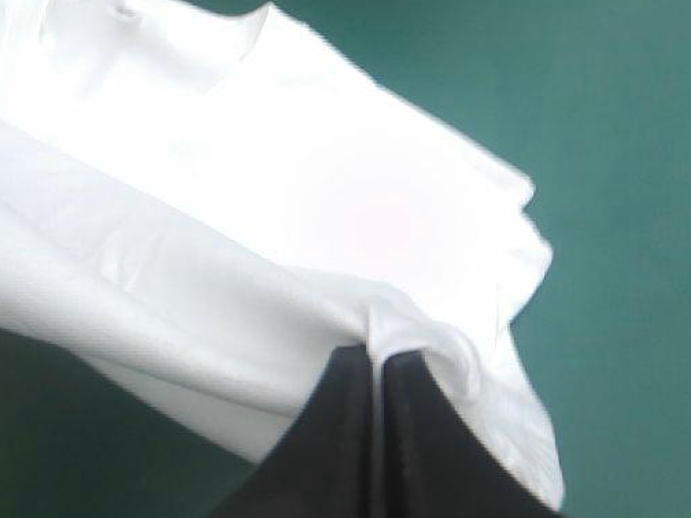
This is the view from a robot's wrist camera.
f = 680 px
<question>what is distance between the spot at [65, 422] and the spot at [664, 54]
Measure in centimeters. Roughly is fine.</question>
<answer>38 cm</answer>
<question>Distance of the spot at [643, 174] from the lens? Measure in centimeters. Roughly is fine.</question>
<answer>36 cm</answer>
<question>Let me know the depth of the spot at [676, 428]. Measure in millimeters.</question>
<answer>311 mm</answer>
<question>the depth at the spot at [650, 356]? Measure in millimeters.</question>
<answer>324 mm</answer>
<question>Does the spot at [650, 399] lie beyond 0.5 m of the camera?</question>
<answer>no</answer>
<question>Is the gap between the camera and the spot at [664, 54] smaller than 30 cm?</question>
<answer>no</answer>
